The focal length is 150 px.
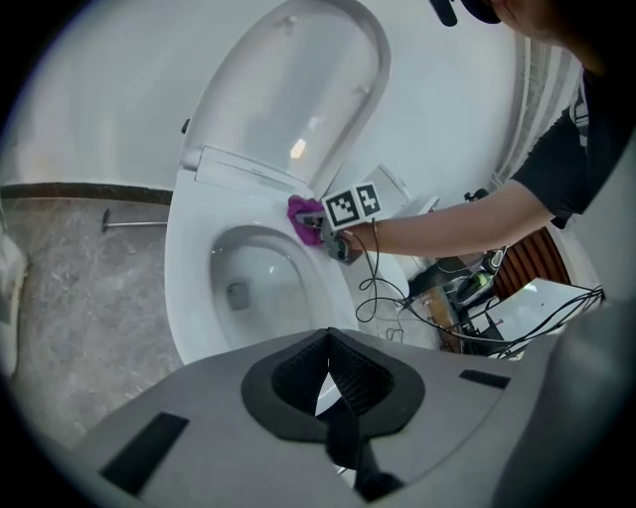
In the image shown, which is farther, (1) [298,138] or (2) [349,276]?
(2) [349,276]

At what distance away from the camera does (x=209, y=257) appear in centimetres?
20.6

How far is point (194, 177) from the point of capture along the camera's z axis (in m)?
0.232

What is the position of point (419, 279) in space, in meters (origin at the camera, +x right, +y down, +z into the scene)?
(1.148, 0.315, 1.625)

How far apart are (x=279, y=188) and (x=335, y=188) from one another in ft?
2.374

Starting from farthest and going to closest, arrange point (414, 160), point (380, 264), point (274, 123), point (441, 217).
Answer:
point (414, 160)
point (380, 264)
point (274, 123)
point (441, 217)

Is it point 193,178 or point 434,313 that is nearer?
point 193,178

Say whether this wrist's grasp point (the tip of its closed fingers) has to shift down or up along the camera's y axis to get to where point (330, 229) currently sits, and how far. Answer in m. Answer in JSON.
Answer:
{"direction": "up", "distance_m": 0.099}

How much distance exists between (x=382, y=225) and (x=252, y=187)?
0.316 metres

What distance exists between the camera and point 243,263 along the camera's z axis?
17.34 inches

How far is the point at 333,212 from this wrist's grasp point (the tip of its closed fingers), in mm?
199

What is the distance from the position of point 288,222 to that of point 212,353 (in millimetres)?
327

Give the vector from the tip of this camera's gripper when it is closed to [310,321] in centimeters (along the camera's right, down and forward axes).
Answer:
(-4.6, 13.9, 28.7)

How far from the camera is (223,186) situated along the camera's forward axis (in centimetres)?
27.7

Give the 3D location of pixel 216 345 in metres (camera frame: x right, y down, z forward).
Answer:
(-0.137, 0.118, 0.150)

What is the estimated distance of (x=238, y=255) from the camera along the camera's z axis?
0.419m

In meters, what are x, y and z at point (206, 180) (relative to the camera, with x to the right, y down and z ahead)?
(-0.247, -0.154, 0.250)

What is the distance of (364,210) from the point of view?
24.1cm

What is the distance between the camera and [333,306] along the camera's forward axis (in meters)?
0.339

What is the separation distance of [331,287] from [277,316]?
0.241 m

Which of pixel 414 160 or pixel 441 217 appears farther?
pixel 414 160

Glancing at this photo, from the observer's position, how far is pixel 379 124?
676mm

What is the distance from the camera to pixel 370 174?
0.712 metres

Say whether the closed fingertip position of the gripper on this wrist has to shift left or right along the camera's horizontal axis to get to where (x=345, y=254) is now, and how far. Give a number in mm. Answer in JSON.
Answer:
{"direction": "right", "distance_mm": 39}

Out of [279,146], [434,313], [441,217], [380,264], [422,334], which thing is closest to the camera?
[441,217]

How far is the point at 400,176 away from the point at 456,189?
1.535 metres

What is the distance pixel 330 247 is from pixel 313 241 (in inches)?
2.32
